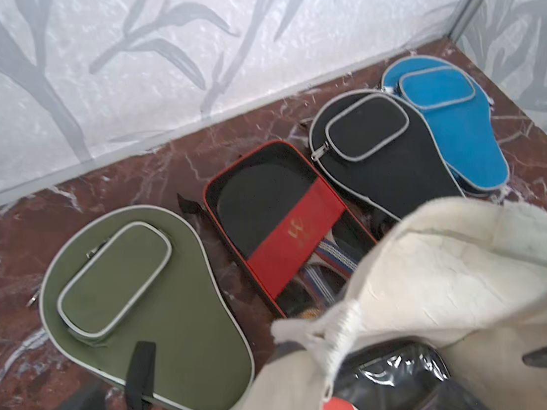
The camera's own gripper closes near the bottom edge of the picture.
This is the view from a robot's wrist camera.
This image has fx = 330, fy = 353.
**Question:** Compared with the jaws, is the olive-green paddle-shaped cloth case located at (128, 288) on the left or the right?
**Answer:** Left, I think.

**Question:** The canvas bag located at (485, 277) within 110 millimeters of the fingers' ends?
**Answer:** No.

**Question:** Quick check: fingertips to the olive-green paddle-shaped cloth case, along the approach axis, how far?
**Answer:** 263 millimeters.

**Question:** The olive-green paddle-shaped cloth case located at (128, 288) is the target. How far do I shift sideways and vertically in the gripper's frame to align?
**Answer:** Move 174 millimeters to the left and 180 millimeters down.

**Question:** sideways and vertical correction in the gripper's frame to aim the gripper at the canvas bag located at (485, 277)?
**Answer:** To line the gripper up with the canvas bag located at (485, 277) in its own frame, it should move 153 millimeters to the right and 60 millimeters down.

